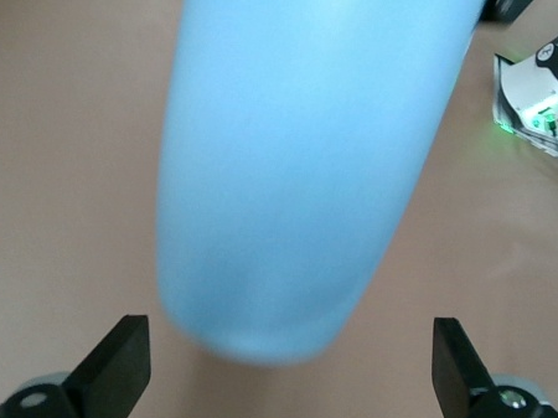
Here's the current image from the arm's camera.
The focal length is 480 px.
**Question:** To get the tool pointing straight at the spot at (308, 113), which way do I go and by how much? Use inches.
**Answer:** right 0.2, up 2.8

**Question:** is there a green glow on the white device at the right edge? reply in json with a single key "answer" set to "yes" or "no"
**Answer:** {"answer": "yes"}

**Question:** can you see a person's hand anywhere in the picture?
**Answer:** no, no hand in view

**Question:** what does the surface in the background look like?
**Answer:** a plain, smooth tan surface

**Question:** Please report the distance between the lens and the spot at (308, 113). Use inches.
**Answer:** 6.6

